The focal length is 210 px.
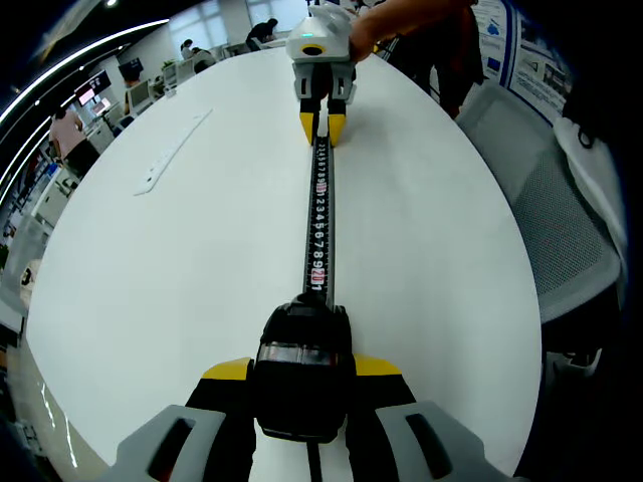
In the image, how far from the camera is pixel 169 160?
0.31 metres

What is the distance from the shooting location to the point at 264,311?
174mm

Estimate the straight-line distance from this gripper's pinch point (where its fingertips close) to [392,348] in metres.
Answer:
0.08

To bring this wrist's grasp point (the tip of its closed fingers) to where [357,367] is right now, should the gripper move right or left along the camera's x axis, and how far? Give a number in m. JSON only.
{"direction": "right", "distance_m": 0.019}

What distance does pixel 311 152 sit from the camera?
269 mm

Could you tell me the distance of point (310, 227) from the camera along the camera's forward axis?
0.20 meters

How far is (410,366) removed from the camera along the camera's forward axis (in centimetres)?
14.3

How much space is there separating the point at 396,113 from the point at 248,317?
42.3 centimetres

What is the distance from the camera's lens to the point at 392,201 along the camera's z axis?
0.719 ft

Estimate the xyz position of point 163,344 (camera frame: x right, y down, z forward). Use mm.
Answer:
(-145, 91, 162)

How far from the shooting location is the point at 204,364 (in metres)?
0.15

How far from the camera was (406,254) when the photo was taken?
0.619 feet

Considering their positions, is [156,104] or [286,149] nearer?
[286,149]

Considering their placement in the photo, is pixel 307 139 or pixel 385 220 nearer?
pixel 385 220

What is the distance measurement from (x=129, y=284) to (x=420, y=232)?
347 mm

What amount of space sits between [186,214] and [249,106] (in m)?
0.31

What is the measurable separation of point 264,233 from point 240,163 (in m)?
0.13

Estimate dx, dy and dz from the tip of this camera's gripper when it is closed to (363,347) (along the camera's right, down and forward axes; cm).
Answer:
(4.0, 1.6, 3.9)

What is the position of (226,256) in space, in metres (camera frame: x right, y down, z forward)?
(-0.082, 0.003, 0.203)

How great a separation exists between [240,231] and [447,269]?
214mm

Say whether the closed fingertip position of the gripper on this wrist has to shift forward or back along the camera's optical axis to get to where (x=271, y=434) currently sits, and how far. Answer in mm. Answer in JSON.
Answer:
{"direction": "back", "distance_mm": 40}

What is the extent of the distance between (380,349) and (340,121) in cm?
26.5

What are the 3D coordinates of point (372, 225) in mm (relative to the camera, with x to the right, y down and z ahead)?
(63, -28, 206)

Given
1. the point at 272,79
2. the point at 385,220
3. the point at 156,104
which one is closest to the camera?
the point at 385,220

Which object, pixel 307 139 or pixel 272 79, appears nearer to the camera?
pixel 307 139

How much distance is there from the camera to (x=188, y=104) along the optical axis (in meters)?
0.48

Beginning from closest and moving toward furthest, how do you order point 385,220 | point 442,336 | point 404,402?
point 404,402, point 442,336, point 385,220
